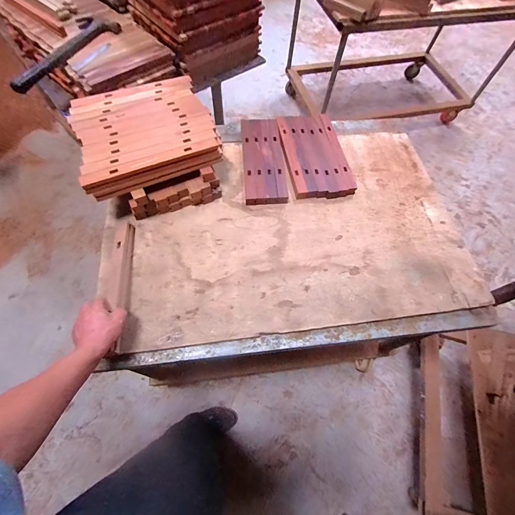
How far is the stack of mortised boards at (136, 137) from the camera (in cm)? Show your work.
Edge pixels: (78, 176), (221, 141)
Physical size ≈ 38.7 cm
Apparent size = √((221 − 78)² + (176 − 141)²) = 147 px
Focal length ≈ 280 px
Distance from the camera = focal length × physical size ÷ apparent size = 280 × 38.7 ÷ 147 = 73.7 cm
